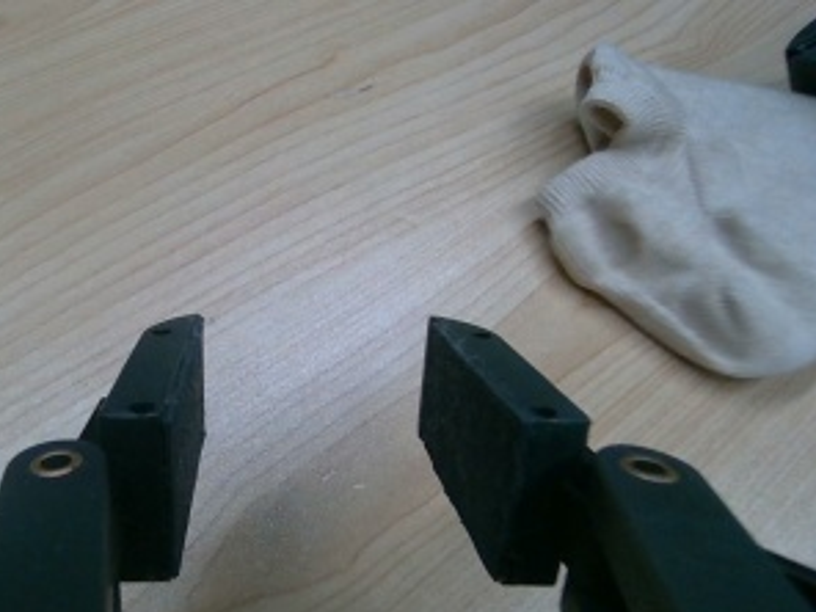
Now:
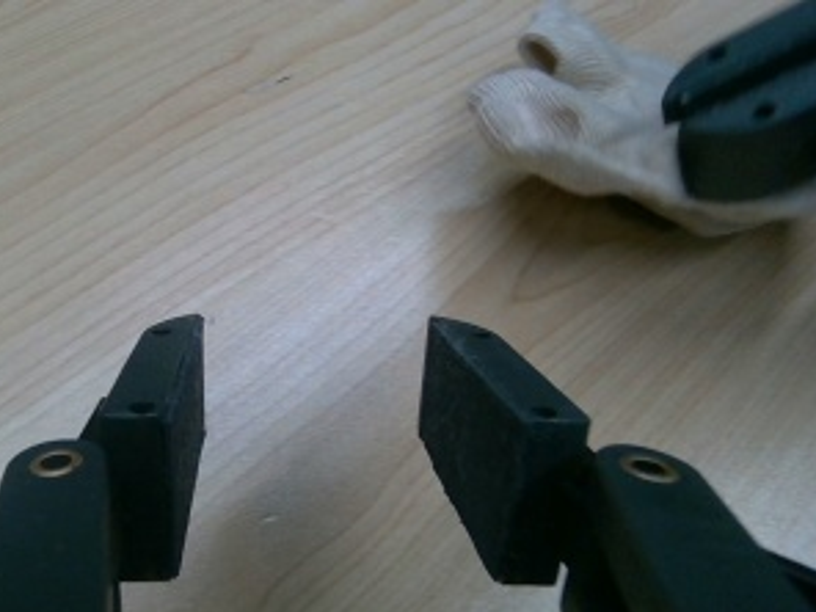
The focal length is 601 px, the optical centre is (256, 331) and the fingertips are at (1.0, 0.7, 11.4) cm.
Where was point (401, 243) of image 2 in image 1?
[478, 246]
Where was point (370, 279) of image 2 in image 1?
[451, 276]
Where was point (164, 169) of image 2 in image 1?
[255, 162]
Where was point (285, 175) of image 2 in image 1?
[370, 175]
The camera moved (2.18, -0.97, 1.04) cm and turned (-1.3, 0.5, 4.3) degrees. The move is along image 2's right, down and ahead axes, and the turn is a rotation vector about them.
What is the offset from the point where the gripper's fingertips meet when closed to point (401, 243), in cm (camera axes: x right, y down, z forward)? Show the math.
Match in image 1: (478, 246)
Lens distortion: small
Without the rotation = (478, 246) rotated by (1.3, -0.5, -4.3) degrees = (465, 216)
Shift in x = 465 - 401 = 64 px
Pixels from centre = 465 - 256 = 209 px
Depth = (focal length * move right - pixels from centre * move ahead) / shift = (601 * 2.18 - 209 * 1.04) / 64 = (1310.18 - 217.36) / 64 = 1092.82 / 64 = 17.1 cm
Right of the camera = (x - centre x) * depth / focal length = (401 - 256) * 17.1 / 601 = 4.1 cm
Down from the camera = (y - centre y) * depth / focal length = (243 - 331) * 17.1 / 601 = -2.5 cm
Offset = (right, down, depth) - fingertips = (4.1, -2.5, 17.1) - (1.0, 0.7, 11.4) = (3.1, -3.2, 5.7) cm
Between the fingers? no
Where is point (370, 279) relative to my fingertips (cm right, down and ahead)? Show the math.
Match in image 1: (451, 276)
Lens distortion: small
Without the rotation = (451, 276) rotated by (1.3, -0.5, -4.3) degrees = (441, 248)
Shift in x = 441 - 370 = 71 px
Pixels from centre = 441 - 256 = 185 px
Depth = (focal length * move right - pixels from centre * move ahead) / shift = (601 * 2.18 - 185 * 1.04) / 71 = (1310.18 - 192.4) / 71 = 1117.78 / 71 = 15.7 cm
Right of the camera = (x - centre x) * depth / focal length = (370 - 256) * 15.7 / 601 = 3.0 cm
Down from the camera = (y - centre y) * depth / focal length = (279 - 331) * 15.7 / 601 = -1.4 cm
Offset = (right, down, depth) - fingertips = (3.0, -1.4, 15.7) - (1.0, 0.7, 11.4) = (2.0, -2.1, 4.3) cm
Between the fingers? no
